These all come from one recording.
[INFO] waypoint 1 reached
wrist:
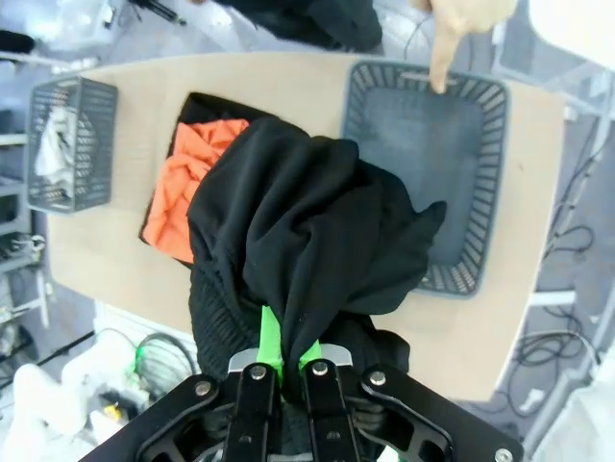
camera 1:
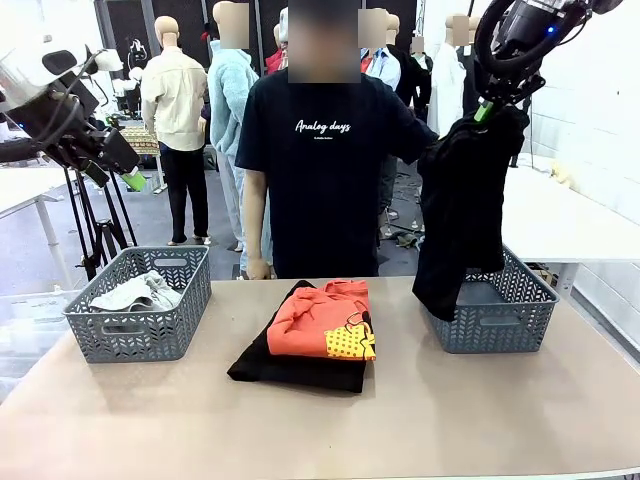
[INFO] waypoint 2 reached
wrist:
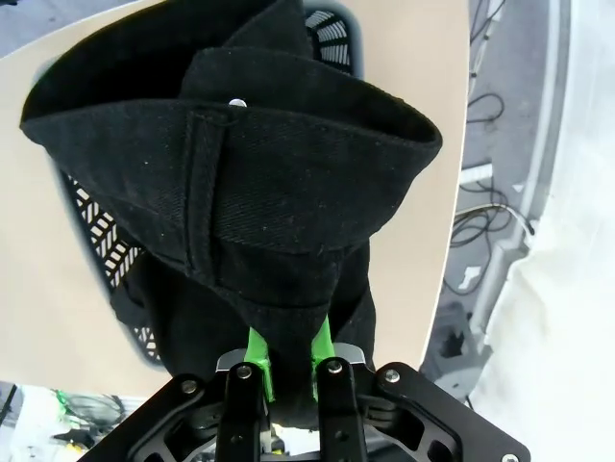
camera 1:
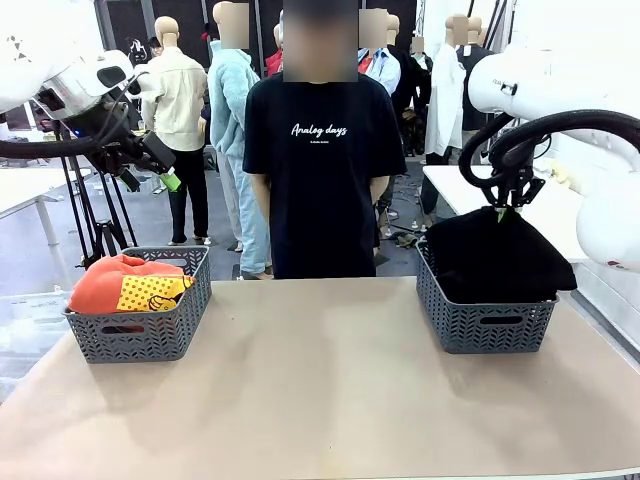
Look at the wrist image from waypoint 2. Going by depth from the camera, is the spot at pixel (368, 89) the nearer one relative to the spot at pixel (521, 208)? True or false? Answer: true
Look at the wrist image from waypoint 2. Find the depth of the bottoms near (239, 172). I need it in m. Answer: 0.093m
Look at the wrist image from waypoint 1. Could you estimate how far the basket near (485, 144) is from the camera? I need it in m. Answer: 0.480m
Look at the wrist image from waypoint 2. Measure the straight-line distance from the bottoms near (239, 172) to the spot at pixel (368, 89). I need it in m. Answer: 0.049m
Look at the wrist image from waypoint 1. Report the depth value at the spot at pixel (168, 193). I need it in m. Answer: 0.583m
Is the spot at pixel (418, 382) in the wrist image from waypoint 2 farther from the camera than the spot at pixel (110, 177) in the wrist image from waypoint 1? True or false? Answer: false
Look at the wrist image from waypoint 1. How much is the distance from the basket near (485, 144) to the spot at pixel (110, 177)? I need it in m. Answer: 0.766m
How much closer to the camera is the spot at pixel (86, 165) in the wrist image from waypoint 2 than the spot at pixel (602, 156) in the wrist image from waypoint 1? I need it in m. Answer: 1.021m
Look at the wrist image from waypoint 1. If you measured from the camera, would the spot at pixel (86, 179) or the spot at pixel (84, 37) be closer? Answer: the spot at pixel (86, 179)
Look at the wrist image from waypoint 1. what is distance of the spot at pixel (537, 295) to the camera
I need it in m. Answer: 1.328m
